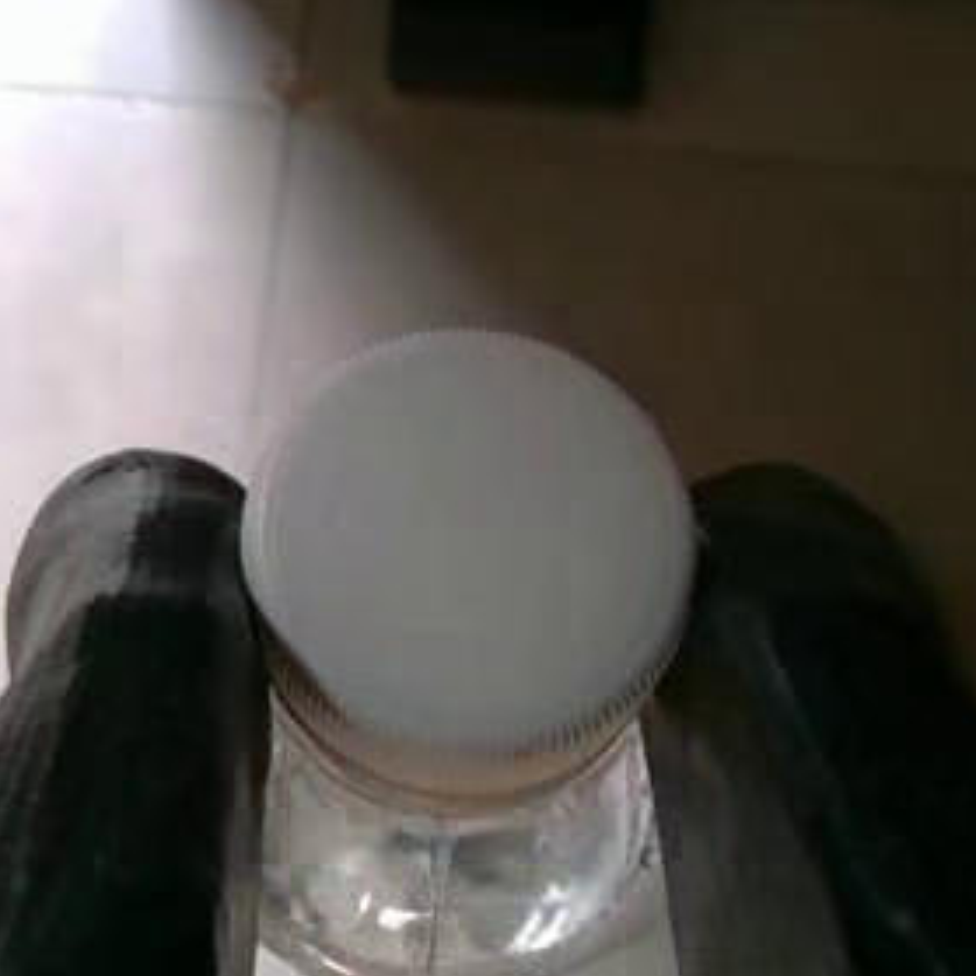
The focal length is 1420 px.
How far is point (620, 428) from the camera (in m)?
0.09
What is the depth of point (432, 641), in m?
0.08
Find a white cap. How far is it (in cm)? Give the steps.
Pixel: (467, 515)
Edge pixels: (411, 341), (536, 785)
Size in the image = sqrt((536 - 411)**2 + (785 - 341)**2) = 461 px
Real size ~ 2.9 cm
Distance = focal length * real size / size in the image = 1420 * 2.9 / 461 = 8.9 cm
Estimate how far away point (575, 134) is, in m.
0.63
